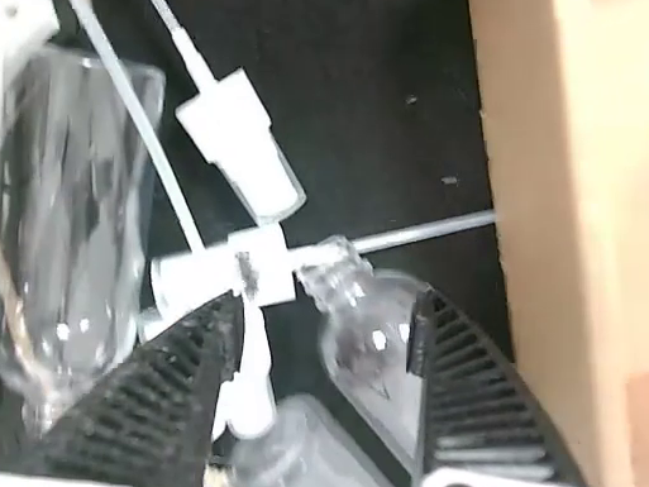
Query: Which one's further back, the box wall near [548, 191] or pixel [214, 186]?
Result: Pixel [214, 186] is the farther one.
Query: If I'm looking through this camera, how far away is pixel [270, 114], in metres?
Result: I'd estimate 0.177 metres.
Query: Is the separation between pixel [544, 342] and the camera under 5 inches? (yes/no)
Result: No
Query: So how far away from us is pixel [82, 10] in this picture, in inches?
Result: About 6.4 inches.
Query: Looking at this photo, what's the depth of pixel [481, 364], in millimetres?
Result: I'd say 105 millimetres.
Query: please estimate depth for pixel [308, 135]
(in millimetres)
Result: Its depth is about 180 millimetres.
